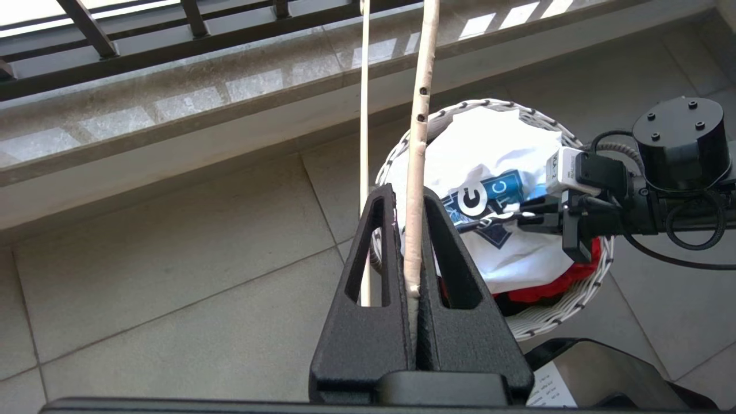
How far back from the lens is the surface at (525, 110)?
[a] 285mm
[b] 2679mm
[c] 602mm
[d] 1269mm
[c] 602mm
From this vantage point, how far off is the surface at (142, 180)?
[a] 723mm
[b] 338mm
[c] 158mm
[a] 723mm
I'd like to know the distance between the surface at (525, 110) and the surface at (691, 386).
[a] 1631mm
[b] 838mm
[b] 838mm
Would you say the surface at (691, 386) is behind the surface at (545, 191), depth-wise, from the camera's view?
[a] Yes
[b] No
[a] Yes
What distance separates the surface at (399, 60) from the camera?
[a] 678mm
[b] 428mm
[a] 678mm
